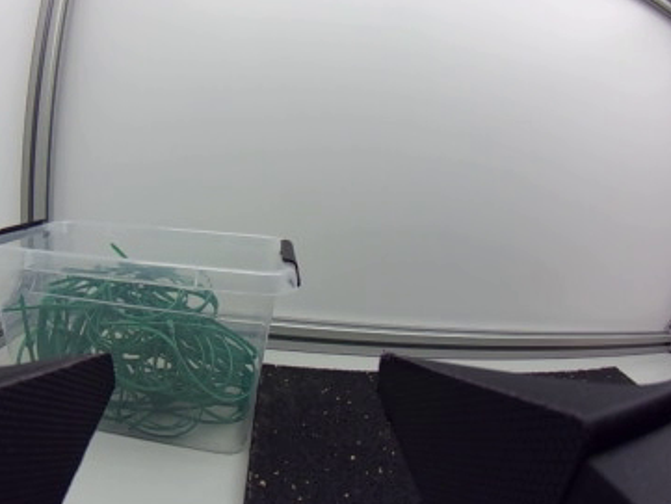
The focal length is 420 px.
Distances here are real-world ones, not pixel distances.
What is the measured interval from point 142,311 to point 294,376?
24.2 cm

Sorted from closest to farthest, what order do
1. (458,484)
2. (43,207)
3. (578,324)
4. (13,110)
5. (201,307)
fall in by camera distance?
(458,484) → (201,307) → (13,110) → (43,207) → (578,324)

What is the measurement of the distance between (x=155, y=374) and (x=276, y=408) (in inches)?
5.78

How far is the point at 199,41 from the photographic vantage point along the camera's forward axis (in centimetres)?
55.3

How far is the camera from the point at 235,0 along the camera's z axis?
548 millimetres

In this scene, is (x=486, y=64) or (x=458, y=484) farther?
(x=486, y=64)

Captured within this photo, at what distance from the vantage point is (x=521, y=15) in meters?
0.61

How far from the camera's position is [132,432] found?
32.6 cm

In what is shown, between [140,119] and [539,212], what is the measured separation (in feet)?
2.20

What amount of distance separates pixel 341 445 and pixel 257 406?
3.97 inches

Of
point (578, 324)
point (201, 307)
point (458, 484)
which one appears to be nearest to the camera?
point (458, 484)

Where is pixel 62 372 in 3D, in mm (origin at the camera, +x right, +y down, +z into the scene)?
(-52, 24, 67)

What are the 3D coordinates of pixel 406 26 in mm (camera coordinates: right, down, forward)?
(126, -346, 589)

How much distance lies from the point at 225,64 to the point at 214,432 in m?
0.50

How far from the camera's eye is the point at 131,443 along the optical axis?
320 mm

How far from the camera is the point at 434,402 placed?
0.08 meters

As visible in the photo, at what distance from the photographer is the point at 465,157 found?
0.64 m

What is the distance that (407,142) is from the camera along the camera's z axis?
0.62 meters

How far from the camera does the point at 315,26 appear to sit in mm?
572

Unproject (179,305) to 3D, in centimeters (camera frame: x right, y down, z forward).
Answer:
(-11.5, 4.1, 29.5)

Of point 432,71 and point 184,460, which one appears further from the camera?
point 432,71

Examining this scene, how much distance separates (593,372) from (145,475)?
0.66 metres

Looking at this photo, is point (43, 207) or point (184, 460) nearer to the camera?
point (184, 460)
